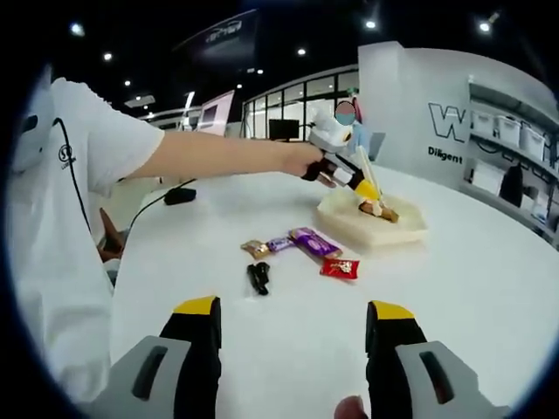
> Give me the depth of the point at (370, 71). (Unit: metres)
2.183 metres
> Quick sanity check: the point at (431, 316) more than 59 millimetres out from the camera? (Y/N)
Y
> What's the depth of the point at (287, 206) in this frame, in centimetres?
39.6 centimetres
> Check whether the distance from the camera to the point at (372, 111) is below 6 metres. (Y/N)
Y
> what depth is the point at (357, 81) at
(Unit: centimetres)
271.1 centimetres
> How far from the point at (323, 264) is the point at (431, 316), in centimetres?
14.8 centimetres
